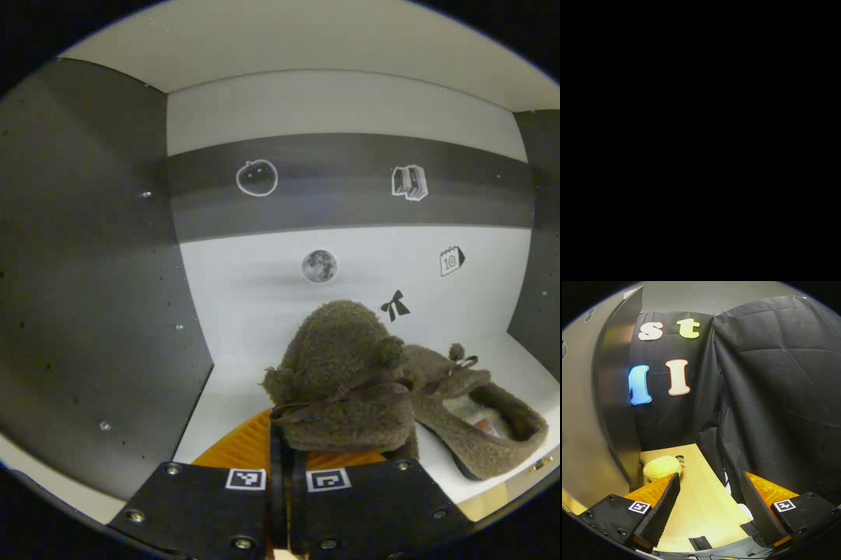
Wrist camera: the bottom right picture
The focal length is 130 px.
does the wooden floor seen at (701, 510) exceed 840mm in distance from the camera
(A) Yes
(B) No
(B)

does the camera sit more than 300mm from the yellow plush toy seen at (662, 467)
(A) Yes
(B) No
(A)

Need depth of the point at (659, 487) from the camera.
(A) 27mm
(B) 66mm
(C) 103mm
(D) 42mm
(C)

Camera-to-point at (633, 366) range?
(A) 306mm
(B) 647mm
(B)

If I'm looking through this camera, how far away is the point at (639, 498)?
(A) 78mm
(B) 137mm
(A)

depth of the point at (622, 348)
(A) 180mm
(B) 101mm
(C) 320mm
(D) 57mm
(C)

